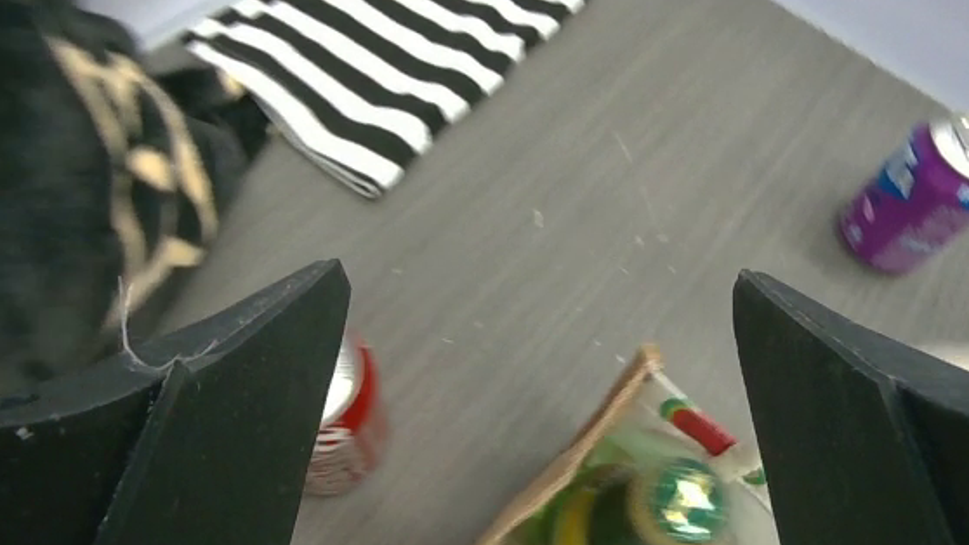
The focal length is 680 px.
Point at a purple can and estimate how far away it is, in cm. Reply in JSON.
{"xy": [952, 172], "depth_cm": 39.2}
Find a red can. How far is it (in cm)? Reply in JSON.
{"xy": [349, 443], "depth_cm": 29.5}
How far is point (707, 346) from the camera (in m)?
0.437
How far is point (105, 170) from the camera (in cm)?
30.4
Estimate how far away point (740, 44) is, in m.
0.588
